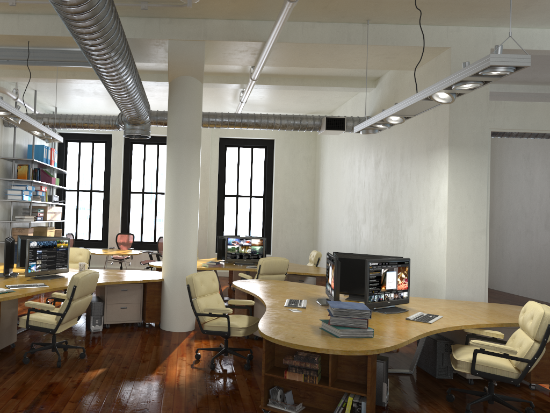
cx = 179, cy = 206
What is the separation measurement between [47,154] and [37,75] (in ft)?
8.84

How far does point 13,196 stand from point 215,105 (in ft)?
17.2

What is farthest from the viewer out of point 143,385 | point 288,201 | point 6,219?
point 288,201

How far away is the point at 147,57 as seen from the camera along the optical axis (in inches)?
294

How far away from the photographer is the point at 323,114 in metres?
12.4

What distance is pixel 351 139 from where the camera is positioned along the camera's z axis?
34.7ft

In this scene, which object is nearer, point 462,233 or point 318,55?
point 462,233

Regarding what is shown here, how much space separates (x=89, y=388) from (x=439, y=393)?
3438mm

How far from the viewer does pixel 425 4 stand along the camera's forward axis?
19.7 ft

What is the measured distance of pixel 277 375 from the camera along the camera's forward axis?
397cm

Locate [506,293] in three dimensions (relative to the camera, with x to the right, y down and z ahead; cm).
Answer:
(823, 220, 1199)

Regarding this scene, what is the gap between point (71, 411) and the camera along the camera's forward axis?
401 cm

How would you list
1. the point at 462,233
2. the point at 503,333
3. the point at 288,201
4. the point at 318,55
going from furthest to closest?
1. the point at 288,201
2. the point at 318,55
3. the point at 462,233
4. the point at 503,333

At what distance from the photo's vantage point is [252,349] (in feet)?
20.0

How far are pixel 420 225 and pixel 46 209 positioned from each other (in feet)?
27.0

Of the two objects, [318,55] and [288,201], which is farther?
[288,201]

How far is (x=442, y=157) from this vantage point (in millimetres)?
6720

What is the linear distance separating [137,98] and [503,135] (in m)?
7.38

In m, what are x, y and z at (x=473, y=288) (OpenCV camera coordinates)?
(4.03, 1.12, 6.53)

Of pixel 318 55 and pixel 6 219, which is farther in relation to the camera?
pixel 6 219

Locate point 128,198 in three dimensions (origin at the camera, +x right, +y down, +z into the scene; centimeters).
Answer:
(-149, -24, 1388)

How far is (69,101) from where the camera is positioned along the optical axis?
1194 centimetres

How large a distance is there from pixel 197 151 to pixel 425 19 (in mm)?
3551
